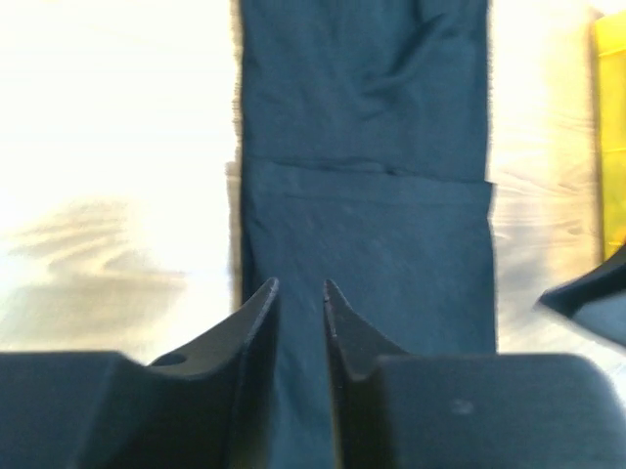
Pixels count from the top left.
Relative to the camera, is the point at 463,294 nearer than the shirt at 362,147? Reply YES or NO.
NO

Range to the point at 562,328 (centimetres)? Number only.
46.9

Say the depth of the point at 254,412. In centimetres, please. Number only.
7.1

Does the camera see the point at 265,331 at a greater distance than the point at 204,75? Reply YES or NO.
NO

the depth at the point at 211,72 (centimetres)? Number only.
21.4

